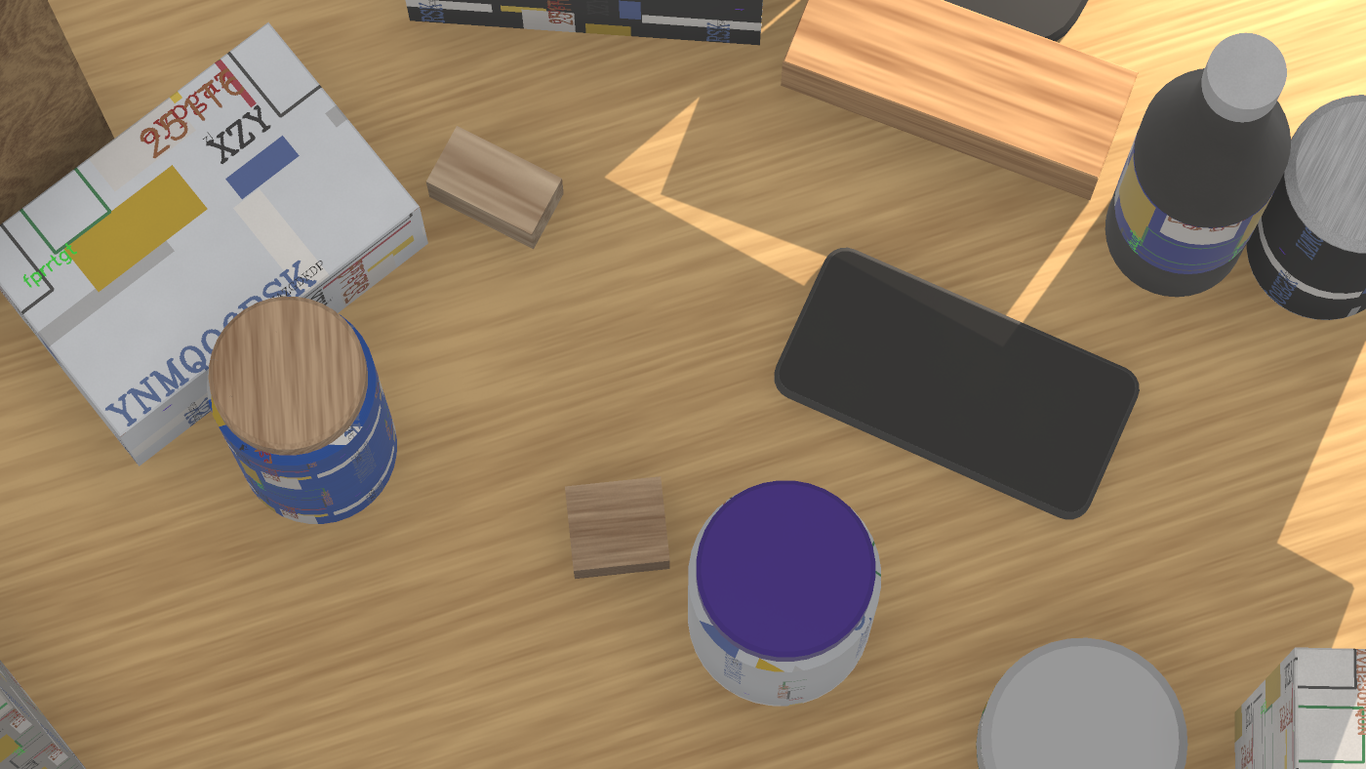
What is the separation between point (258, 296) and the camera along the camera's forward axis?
1.692 m

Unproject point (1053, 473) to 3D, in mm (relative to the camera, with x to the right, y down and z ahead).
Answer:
(156, 38, 1730)

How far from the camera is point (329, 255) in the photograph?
169.6 centimetres

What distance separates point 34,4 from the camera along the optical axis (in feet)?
5.144

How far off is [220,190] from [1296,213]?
442mm

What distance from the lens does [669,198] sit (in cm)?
176.5

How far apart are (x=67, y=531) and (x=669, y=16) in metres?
0.336

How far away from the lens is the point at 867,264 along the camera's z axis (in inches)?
68.91

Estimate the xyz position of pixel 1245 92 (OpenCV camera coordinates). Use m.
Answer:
(0.211, -0.109, 1.535)

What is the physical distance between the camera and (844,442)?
5.714ft

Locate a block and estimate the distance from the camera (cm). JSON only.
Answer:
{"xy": [964, 84], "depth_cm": 174.0}

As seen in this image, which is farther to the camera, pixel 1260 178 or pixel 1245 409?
pixel 1245 409

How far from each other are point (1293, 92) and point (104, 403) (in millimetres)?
528

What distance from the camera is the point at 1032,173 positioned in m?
1.758

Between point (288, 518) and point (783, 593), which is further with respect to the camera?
point (288, 518)

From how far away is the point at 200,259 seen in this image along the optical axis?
169.5cm

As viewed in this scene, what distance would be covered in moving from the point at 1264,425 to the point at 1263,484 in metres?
0.025
